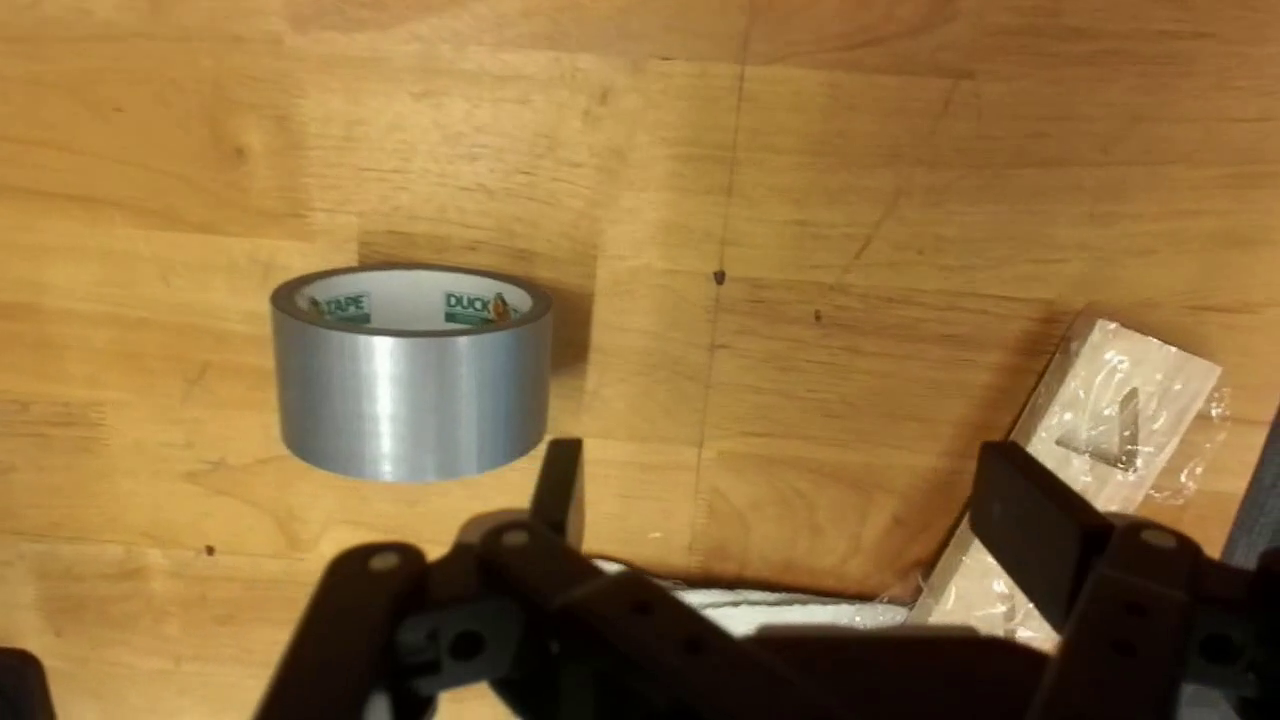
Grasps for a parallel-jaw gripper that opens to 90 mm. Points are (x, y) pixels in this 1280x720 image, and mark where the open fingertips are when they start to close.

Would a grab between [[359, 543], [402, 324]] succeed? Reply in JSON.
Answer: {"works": false, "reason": "finger_hits_object"}

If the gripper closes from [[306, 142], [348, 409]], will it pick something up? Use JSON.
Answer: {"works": false, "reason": "finger_hits_object"}

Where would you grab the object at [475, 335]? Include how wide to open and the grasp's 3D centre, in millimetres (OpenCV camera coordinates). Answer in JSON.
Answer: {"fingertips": [[369, 240], [417, 486]], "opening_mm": 88, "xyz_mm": [-83, 2, 245]}

